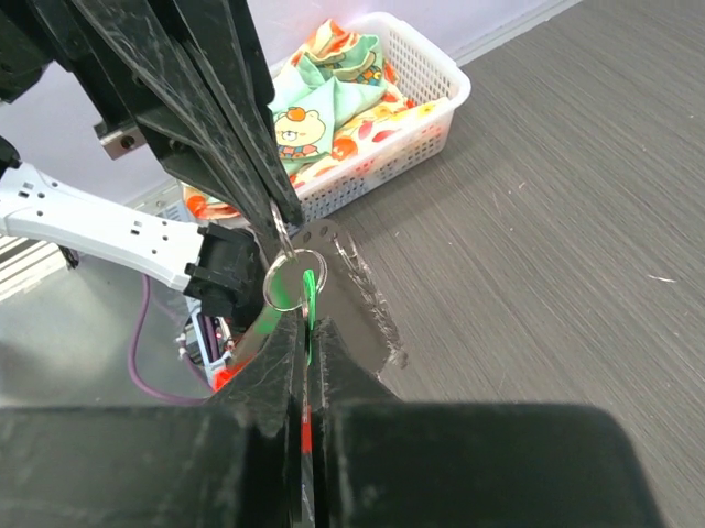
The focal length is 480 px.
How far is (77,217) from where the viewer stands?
44.0 centimetres

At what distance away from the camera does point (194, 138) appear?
0.166 metres

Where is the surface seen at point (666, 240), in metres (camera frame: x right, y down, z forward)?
(0.338, -0.025, 0.535)

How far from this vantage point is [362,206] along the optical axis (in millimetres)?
658

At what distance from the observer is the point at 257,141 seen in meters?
0.152

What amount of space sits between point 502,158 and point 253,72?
0.508 metres

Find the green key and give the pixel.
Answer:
(307,295)

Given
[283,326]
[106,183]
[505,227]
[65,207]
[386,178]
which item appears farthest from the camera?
[106,183]

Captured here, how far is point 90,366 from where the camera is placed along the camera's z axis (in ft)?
2.081

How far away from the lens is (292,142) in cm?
62.6

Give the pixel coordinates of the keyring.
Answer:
[268, 281]

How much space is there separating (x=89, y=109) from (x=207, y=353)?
1.222 feet

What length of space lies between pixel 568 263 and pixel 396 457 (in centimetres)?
56.8

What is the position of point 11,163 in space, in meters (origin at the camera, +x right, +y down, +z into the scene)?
(-0.322, -0.096, 0.426)

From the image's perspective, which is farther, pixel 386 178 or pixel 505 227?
pixel 386 178

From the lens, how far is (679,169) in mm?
574

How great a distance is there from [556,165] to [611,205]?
0.084 metres

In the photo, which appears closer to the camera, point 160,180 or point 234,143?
point 234,143

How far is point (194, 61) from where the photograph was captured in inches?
5.95
